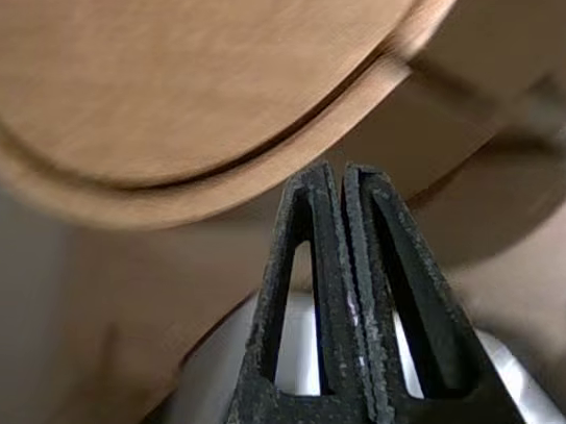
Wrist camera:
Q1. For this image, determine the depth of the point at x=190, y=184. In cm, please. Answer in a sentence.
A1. I'd estimate 34.5 centimeters.

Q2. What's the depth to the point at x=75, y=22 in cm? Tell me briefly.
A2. Somewhere near 39.3 centimeters.

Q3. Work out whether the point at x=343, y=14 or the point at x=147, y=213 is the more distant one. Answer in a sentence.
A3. The point at x=147, y=213 is further.

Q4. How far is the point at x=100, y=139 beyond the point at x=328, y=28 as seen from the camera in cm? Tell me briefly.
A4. by 7.5 centimeters

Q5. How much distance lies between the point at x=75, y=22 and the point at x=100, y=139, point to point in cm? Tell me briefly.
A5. About 7.5 centimeters apart.

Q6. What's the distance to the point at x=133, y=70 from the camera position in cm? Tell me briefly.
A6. Approximately 37.1 centimeters.

